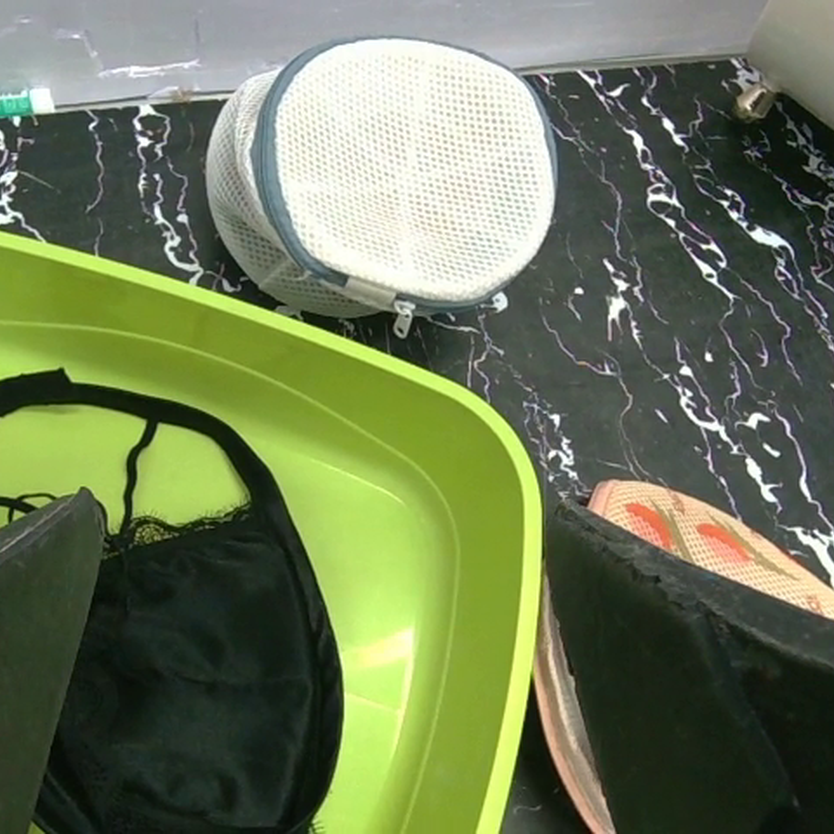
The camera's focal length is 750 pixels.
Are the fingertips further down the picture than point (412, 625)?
No.
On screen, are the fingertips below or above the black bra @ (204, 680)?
The fingertips appear above the black bra @ (204, 680) in the picture.
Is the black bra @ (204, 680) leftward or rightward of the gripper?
Compared with the jaws, the black bra @ (204, 680) is off to the left.
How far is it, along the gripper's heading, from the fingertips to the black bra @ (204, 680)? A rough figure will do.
The gripper's remaining advance to be level with the black bra @ (204, 680) is 4 cm.
